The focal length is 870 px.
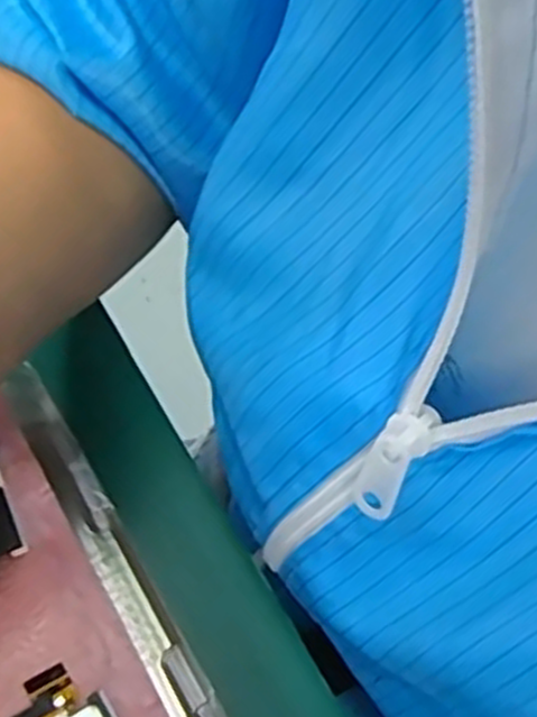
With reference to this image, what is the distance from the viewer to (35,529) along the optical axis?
249 mm

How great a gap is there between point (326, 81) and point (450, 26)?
0.03 meters

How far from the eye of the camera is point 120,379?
1.086 feet

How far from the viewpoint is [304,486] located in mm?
216

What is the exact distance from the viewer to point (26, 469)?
260 mm

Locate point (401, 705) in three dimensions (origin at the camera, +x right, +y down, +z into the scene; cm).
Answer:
(3.6, 9.5, 22.7)

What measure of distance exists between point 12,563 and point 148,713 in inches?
2.24

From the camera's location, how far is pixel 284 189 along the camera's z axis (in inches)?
8.68

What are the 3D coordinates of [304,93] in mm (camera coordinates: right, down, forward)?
(9, -60, 205)

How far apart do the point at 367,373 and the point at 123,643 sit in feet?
0.33

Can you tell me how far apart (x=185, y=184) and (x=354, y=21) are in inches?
4.51

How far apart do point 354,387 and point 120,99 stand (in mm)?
134

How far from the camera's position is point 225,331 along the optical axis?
0.24 m

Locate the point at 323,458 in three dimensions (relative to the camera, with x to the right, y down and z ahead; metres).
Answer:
(0.013, 0.024, 0.207)

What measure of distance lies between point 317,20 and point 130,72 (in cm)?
9.4

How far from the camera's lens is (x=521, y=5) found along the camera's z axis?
0.13 metres

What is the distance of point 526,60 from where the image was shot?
13.6 centimetres

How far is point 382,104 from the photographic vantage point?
0.653ft
